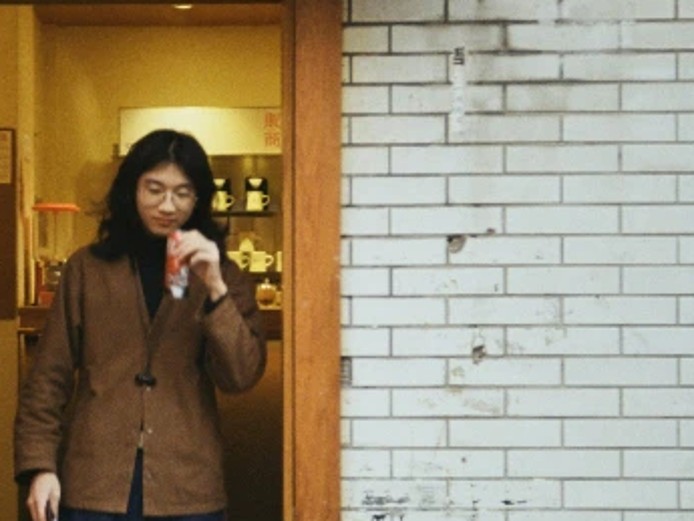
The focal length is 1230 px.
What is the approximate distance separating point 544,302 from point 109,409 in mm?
1633

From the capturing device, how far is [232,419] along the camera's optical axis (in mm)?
7569

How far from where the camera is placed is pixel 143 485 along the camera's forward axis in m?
4.22

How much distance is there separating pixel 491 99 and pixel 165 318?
1.44m

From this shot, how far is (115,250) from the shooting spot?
442cm

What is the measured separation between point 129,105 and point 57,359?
5.43 meters

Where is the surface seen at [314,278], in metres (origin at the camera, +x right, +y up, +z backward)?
(-0.12, -0.07, -4.47)

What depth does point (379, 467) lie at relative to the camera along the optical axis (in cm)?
452

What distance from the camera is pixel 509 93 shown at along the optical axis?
15.2 feet

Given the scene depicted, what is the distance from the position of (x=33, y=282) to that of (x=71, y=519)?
3794mm

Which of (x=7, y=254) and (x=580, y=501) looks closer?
(x=580, y=501)

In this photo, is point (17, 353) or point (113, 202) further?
point (17, 353)

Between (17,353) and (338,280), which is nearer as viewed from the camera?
(338,280)

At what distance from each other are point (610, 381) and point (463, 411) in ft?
1.80

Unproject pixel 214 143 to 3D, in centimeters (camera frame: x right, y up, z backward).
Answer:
(-103, 91, -950)

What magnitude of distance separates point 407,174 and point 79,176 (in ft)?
16.5

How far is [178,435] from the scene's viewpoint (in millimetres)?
4277

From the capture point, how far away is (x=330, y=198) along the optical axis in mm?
4495

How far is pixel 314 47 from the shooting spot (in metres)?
4.49

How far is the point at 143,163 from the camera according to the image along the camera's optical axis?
170 inches

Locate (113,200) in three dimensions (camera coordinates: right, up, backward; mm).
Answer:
(-852, 221, -4431)
